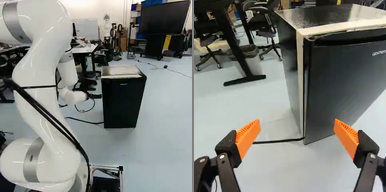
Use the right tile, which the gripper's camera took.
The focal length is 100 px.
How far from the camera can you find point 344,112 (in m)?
0.526

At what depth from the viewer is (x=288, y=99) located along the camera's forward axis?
1.115 m

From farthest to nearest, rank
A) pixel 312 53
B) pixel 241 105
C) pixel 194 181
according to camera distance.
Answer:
pixel 241 105
pixel 312 53
pixel 194 181

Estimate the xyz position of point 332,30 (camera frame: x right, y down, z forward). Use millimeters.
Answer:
(104, -159, 228)

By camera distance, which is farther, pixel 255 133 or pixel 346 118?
pixel 346 118

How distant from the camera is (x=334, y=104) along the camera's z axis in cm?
42.4

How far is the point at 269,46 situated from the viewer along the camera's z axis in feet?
6.357

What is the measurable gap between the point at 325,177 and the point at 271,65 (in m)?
1.572

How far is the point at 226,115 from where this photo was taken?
3.503 feet

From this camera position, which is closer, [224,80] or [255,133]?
[255,133]

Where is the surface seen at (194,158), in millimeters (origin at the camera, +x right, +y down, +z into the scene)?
(-788, 517, 810)

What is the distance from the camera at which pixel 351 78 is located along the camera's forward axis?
32.1 centimetres

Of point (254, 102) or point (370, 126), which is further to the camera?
point (254, 102)

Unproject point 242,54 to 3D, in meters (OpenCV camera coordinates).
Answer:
(-0.519, -0.460, 1.115)

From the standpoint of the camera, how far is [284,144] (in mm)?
803

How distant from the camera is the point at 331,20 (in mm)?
283

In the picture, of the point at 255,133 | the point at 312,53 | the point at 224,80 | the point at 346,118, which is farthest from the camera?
the point at 224,80

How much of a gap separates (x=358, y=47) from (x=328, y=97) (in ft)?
0.614

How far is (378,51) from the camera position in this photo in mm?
265

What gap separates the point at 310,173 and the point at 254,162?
0.427m

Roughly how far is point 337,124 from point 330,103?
259mm

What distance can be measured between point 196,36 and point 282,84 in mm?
1276

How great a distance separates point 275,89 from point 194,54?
2.320 meters
